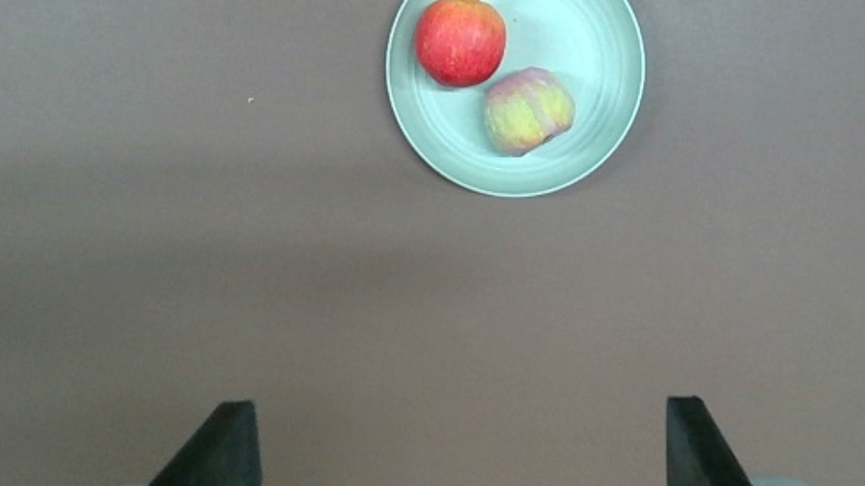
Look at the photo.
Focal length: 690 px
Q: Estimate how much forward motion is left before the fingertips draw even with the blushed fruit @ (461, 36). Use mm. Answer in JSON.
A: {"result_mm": 403}
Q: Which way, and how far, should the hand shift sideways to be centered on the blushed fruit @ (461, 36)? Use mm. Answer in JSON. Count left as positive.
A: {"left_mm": 22}
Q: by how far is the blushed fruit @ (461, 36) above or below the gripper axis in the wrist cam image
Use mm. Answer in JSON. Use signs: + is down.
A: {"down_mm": -112}
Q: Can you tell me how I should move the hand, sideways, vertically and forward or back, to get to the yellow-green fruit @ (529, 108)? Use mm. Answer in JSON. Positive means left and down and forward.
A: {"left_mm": -32, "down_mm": -55, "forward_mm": 404}
